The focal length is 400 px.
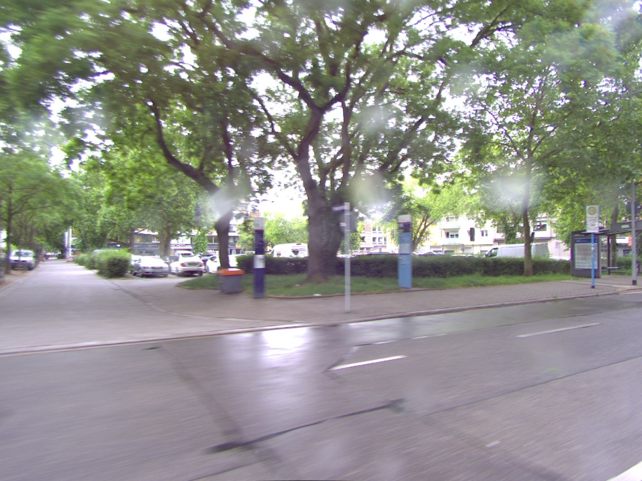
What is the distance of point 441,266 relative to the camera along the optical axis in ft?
66.1

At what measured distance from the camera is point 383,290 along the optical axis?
46.3 feet

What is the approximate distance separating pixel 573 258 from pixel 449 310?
676 inches

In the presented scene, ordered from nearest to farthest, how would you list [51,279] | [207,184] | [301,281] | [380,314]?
[380,314] → [301,281] → [207,184] → [51,279]

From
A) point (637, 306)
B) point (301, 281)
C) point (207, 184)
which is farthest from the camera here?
point (207, 184)

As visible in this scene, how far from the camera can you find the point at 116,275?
24.0 m

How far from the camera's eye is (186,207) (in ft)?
136

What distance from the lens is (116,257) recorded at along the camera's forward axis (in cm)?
2460

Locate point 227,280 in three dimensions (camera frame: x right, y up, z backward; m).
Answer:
(-3.37, -1.40, -14.11)

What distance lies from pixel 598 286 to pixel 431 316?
11.3m

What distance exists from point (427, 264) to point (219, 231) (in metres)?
10.3

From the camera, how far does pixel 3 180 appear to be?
25.4 meters

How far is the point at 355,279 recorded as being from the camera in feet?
50.7

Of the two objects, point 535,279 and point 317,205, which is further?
point 535,279

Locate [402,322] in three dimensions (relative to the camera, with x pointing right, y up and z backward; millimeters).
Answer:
(3202, -3089, -15685)

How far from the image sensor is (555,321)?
29.2 ft

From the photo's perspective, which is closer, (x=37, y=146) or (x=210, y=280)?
(x=210, y=280)

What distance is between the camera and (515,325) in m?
8.36

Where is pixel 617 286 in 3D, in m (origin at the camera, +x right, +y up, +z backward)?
(12.36, -1.87, -16.96)

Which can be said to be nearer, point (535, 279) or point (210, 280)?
point (210, 280)

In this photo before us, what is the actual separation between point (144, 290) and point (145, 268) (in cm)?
1110

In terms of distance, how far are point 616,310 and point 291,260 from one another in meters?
15.7

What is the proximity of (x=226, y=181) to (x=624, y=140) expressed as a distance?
1856 cm
